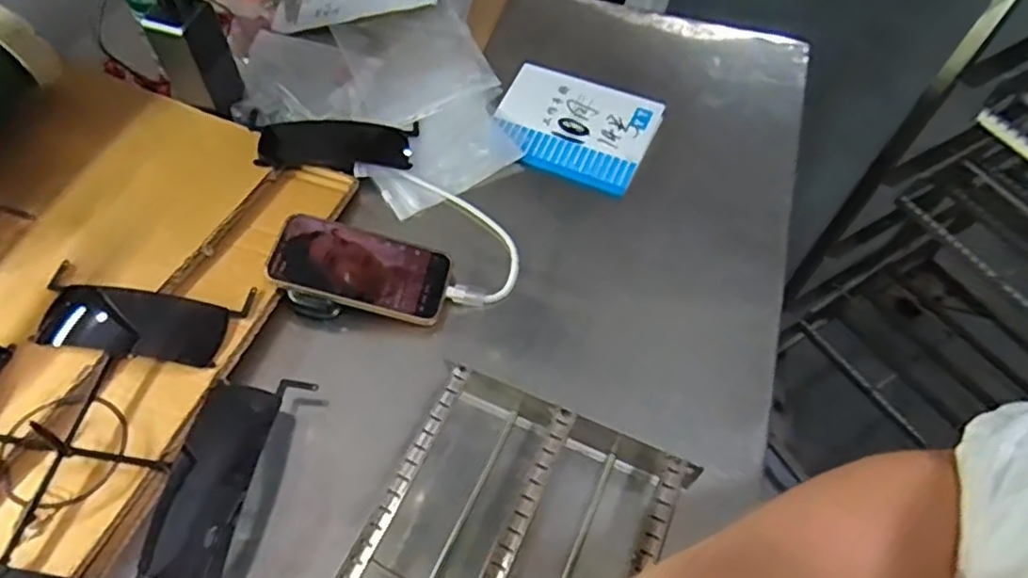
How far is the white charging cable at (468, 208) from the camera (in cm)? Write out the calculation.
Edge pixels: (378, 166), (483, 307)
Physical size across the view ≈ 17.5 cm
Apparent size = √((483 − 378)² + (307 − 166)²) = 176 px
Focal length ≈ 660 px
Depth = focal length × physical size / apparent size = 660 × 17.5 / 176 = 65.6 cm
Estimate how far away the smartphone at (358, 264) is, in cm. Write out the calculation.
Edge pixels: (275, 245), (445, 296)
Physical size across the view ≈ 16.1 cm
Apparent size = √((445 − 275)² + (296 − 245)²) = 177 px
Depth = focal length × physical size / apparent size = 660 × 16.1 / 177 = 60.0 cm
